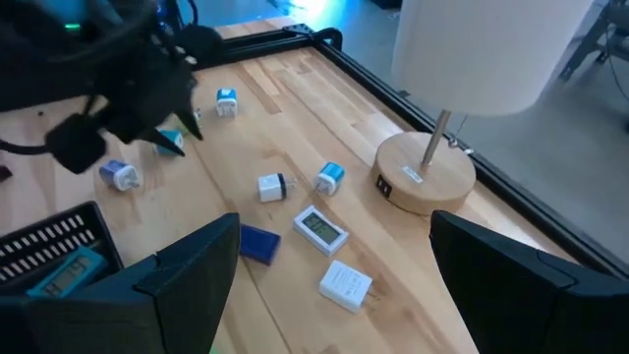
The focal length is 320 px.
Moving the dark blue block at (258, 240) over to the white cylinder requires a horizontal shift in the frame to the right.
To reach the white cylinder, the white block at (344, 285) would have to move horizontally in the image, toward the right.
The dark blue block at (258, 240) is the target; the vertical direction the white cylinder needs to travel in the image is down.
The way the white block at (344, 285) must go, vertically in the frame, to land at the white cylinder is up.
